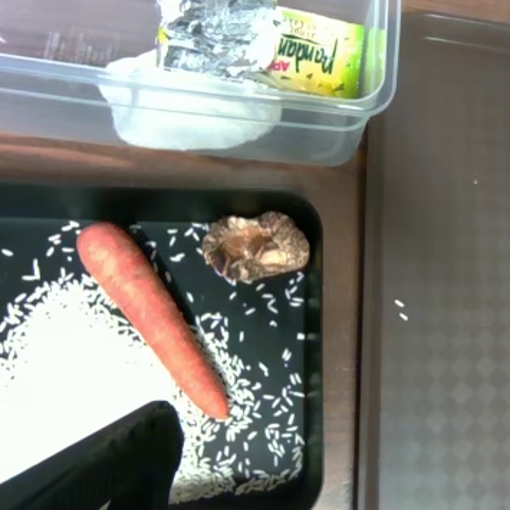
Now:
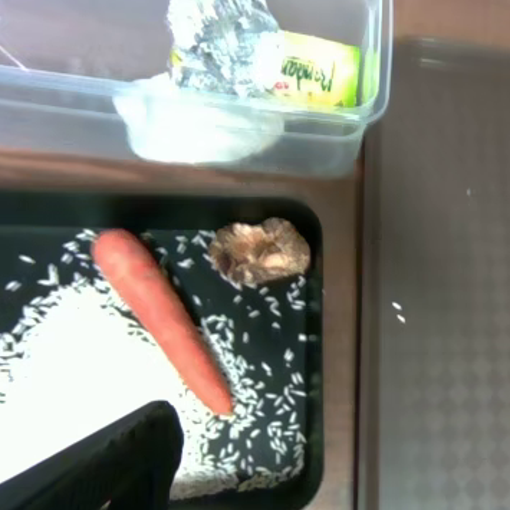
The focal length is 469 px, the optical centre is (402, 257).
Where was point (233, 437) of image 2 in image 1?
[229, 439]
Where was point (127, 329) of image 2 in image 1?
[117, 328]
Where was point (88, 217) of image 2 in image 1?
[73, 209]
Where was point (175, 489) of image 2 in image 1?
[173, 491]
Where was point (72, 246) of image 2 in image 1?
[57, 239]
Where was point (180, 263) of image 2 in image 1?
[172, 258]
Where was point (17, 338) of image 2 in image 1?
[2, 337]
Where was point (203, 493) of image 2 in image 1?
[199, 496]
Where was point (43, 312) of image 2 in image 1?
[28, 310]
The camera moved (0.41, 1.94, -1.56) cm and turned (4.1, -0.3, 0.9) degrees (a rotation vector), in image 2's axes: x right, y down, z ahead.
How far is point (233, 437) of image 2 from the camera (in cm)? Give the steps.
Same point in image 1: (229, 439)
Lens distortion: small
With the camera's turn undone = (229, 439) rotated by (-4.1, 0.3, -0.9) degrees = (230, 481)
Disparity in y = 481 − 437 = 44 px
Pixels from centre = 481 − 257 = 224 px
Depth = (focal length × move down − pixels from centre × move ahead) / disparity = (469 × 1.94 − 224 × (-1.56)) / 44 = (909.86 − (-349.44)) / 44 = 1259.3 / 44 = 28.6 cm
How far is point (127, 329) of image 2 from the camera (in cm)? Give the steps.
Same point in image 1: (117, 328)
Lens distortion: small
With the camera's turn undone = (117, 328) rotated by (-4.1, 0.3, -0.9) degrees = (118, 367)
Disparity in y = 367 − 329 = 38 px
Pixels from centre = 367 − 257 = 110 px
Depth = (focal length × move down − pixels from centre × move ahead) / disparity = (469 × 1.94 − 110 × (-1.56)) / 38 = (909.86 − (-171.6)) / 38 = 1081.46 / 38 = 28.5 cm
